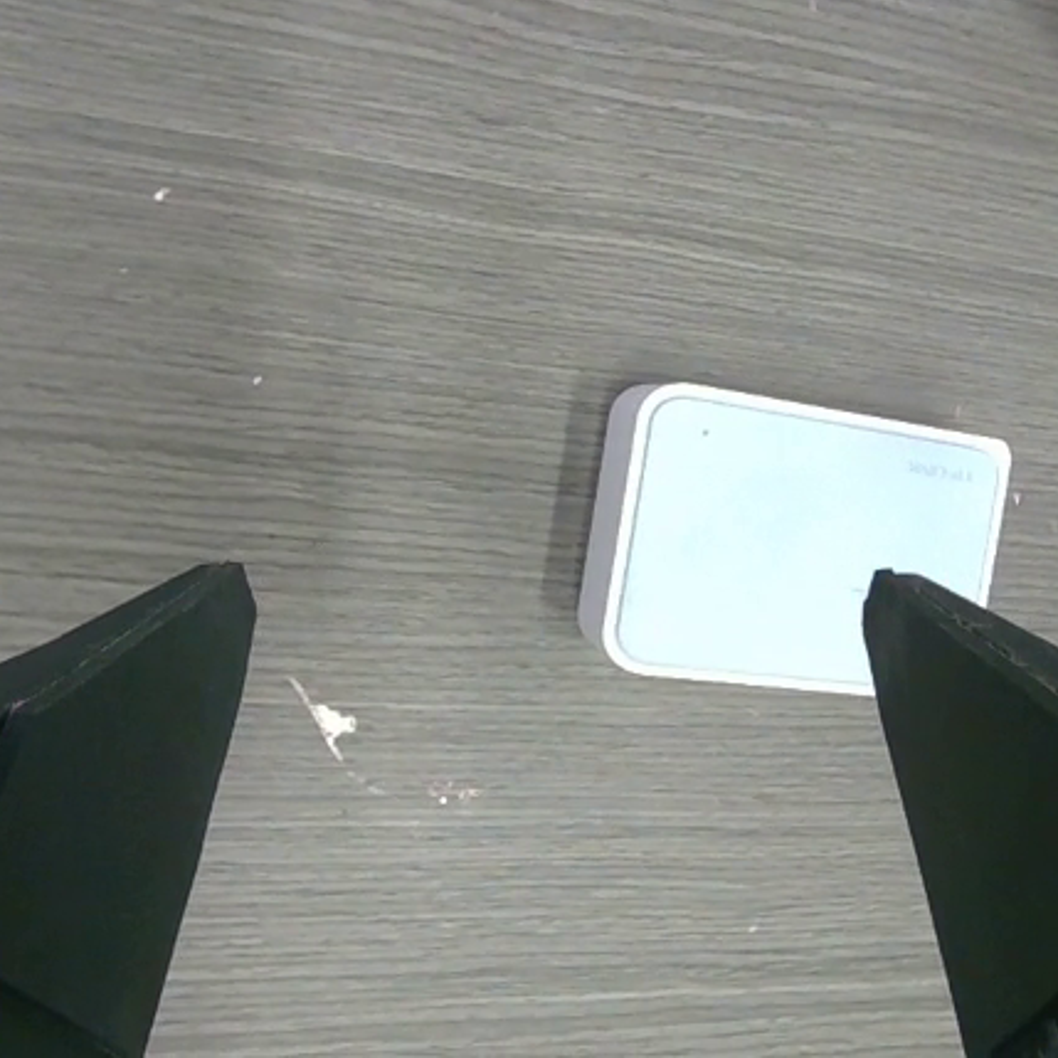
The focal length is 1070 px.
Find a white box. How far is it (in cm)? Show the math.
Location: (797, 538)
Endpoints: (593, 517), (990, 583)
Size in the image = √((990 − 593)² + (583 − 517)²) = 402 px
Physical size ≈ 10.5 cm
Depth = focal length × physical size / size in the image = 1070 × 10.5 / 402 = 27.9 cm
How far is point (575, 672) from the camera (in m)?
0.269
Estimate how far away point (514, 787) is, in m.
0.267
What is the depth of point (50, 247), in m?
0.229
